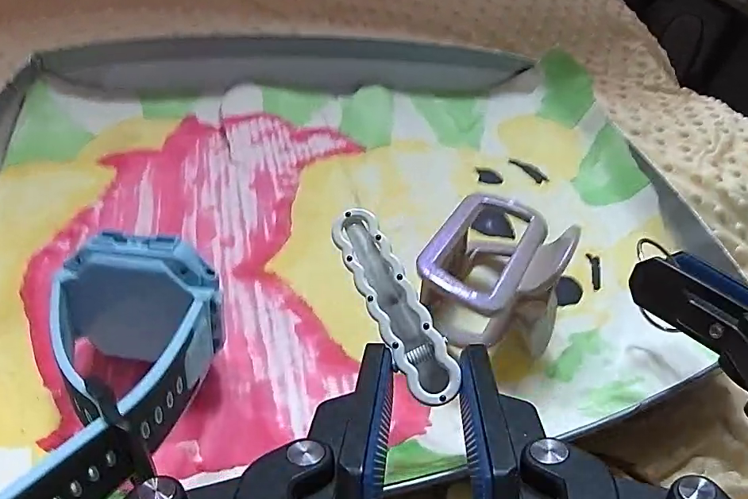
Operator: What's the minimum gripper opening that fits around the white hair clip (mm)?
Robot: 13
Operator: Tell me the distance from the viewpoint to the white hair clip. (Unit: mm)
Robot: 126
